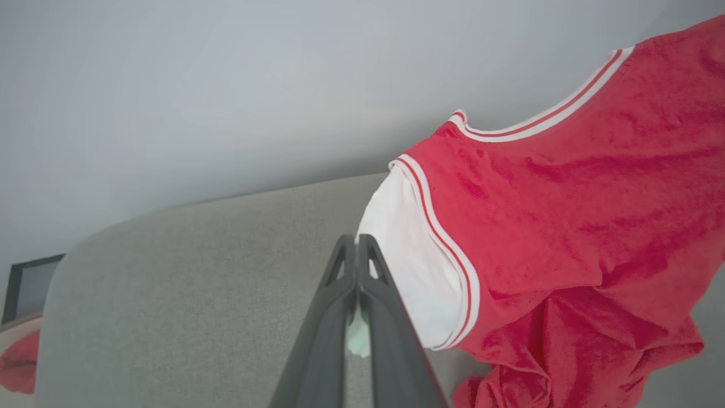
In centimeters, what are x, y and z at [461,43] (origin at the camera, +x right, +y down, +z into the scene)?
(14.0, -21.4, 38.5)

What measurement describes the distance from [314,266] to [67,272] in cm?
28.8

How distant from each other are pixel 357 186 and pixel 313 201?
0.208 ft

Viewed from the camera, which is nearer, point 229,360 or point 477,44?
point 229,360

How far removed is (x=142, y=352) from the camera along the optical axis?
0.272 meters

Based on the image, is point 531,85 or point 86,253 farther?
point 531,85

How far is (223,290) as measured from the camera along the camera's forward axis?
0.303m

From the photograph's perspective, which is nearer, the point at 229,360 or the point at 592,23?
the point at 229,360

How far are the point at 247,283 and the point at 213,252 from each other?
0.056m

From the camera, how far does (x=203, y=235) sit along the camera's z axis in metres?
0.330

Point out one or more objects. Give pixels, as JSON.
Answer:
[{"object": "plain grey wall", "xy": [226, 85]}]

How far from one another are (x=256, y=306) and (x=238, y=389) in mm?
77

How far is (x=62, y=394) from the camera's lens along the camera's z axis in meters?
0.254

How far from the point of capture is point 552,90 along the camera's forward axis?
1.713ft

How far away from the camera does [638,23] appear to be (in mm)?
410

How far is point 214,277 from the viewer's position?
30.8 centimetres

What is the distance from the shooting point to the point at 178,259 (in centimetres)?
31.6

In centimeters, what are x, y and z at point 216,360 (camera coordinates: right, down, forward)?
(-14.6, 16.6, 27.3)
